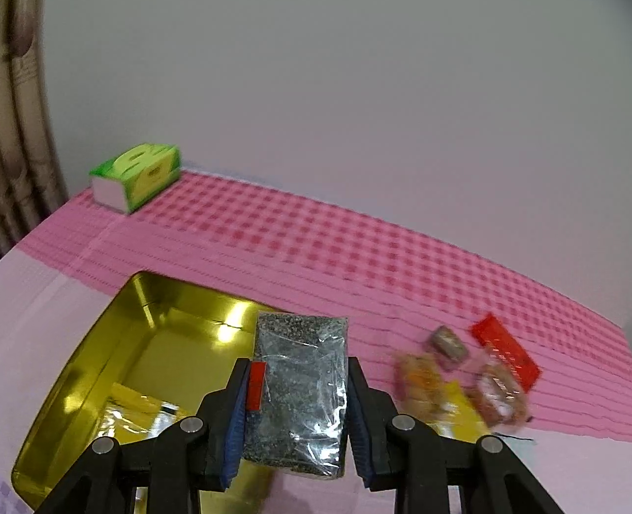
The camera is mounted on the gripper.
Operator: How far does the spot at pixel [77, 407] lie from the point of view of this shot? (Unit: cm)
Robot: 17.0
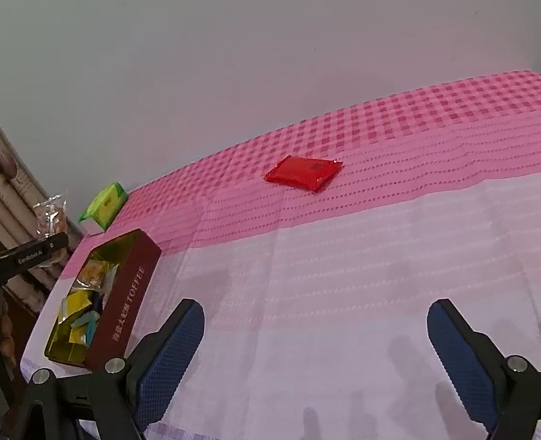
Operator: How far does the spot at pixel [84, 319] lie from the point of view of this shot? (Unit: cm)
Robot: 37.9
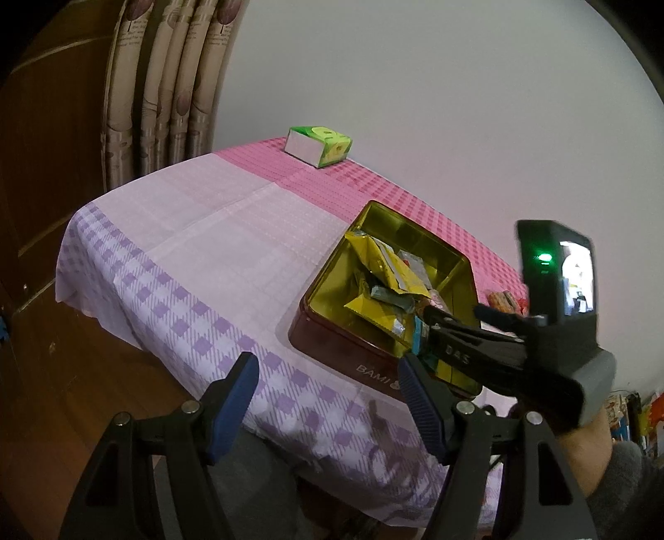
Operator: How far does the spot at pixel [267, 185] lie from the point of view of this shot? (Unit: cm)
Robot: 38.0
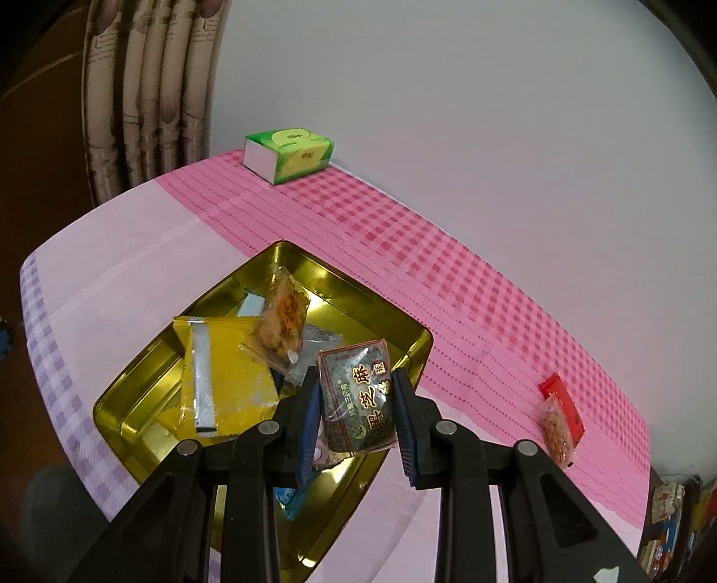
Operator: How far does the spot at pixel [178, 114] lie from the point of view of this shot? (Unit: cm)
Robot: 54.3
